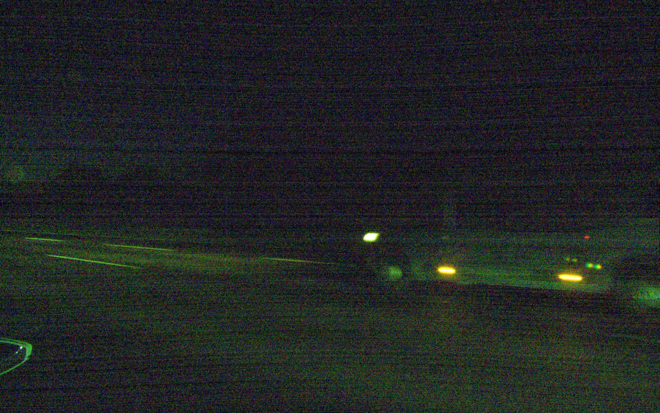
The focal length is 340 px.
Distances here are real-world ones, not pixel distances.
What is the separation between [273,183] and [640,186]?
18108 millimetres

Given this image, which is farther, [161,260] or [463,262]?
[161,260]

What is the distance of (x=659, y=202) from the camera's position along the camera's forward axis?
16.0 ft

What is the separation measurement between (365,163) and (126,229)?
21771mm

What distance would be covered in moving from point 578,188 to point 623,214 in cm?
68

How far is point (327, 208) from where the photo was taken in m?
21.2

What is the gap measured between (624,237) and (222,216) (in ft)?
79.1

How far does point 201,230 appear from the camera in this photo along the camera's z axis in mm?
22646

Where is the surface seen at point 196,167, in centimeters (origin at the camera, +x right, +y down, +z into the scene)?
(-955, -311, 2412)

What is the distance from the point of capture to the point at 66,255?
13.0m

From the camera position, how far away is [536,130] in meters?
14.1

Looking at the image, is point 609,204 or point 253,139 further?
point 253,139

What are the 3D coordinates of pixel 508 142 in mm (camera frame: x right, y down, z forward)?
(8165, -3107, 15482)

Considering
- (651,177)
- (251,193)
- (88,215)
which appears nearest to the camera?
(651,177)

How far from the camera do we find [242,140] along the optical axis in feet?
70.9

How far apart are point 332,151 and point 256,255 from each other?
8317 millimetres

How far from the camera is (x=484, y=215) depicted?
616 cm

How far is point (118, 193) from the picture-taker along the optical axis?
3689 centimetres

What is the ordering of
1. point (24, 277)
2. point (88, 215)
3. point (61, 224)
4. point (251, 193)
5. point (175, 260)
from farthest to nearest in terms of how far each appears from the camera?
point (88, 215) > point (61, 224) > point (251, 193) > point (175, 260) > point (24, 277)

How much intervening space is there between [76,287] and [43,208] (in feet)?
167

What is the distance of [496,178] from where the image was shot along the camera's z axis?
6059mm

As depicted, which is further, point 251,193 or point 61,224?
point 61,224

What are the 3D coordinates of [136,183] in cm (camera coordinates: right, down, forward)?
(-2112, -304, 3673)
